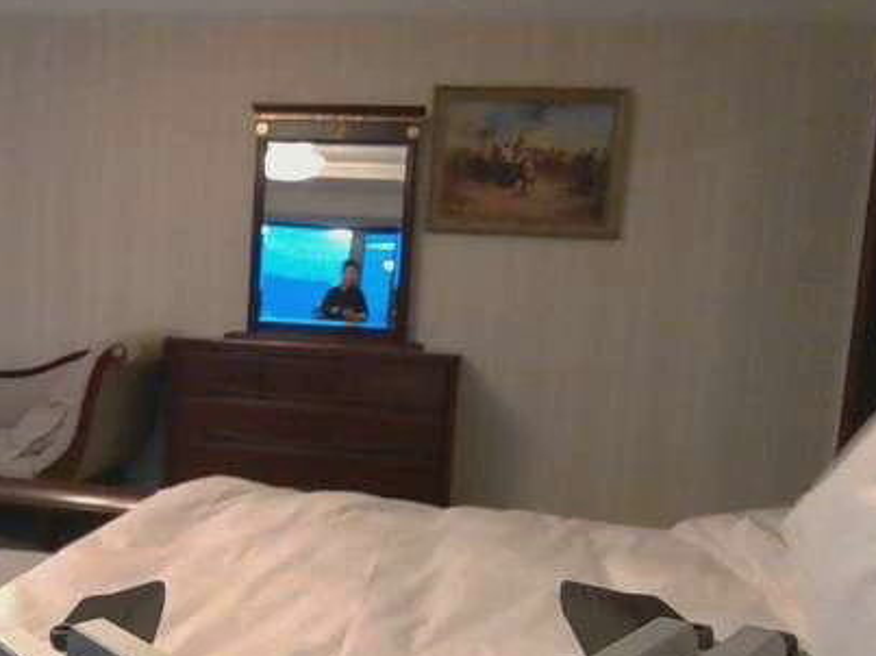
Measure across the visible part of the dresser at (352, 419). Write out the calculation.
Actual span ≈ 109.8 cm
Endpoints: (167, 404), (453, 428)
Span in the image = √((453 - 167)² + (428 - 404)²) = 287 px
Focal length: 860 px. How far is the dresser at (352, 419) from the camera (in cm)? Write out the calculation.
Distance from the camera = focal length · actual span / span in the image = 860 · 109.8 / 287 = 329.0 cm
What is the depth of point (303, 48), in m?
3.62
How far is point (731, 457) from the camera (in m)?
3.51
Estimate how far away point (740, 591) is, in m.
1.26
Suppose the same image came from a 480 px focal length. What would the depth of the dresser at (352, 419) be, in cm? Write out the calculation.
Distance from the camera = focal length · actual span / span in the image = 480 · 109.8 / 287 = 183.6 cm
